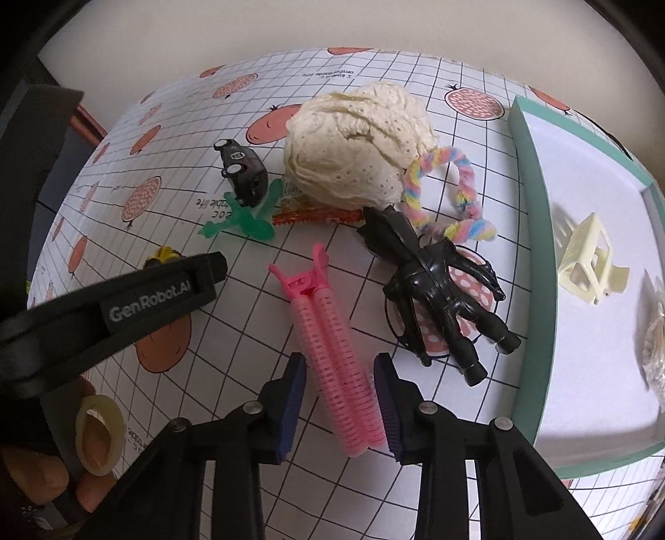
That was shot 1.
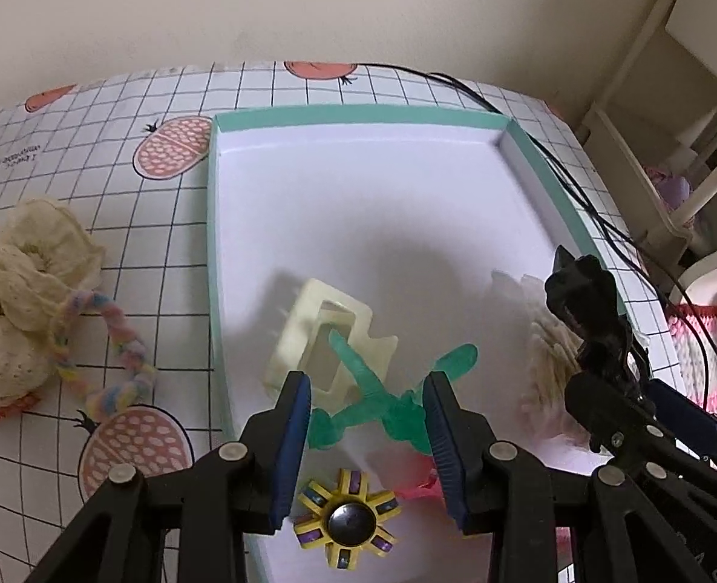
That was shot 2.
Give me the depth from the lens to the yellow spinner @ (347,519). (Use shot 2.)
~10.8 cm
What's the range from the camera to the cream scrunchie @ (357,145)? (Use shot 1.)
~13.6 cm
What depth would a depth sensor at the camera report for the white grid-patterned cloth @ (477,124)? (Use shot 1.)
~17.9 cm
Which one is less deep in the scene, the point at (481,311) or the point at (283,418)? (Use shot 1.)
the point at (283,418)
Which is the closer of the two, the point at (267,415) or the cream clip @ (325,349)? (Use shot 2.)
the point at (267,415)
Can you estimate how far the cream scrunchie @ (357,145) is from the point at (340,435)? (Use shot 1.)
~16.4 cm
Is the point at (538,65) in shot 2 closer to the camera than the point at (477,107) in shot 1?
no
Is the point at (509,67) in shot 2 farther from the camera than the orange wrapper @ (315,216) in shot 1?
yes
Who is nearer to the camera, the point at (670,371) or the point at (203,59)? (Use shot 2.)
the point at (670,371)
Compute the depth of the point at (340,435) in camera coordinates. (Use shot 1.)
~11.9 cm
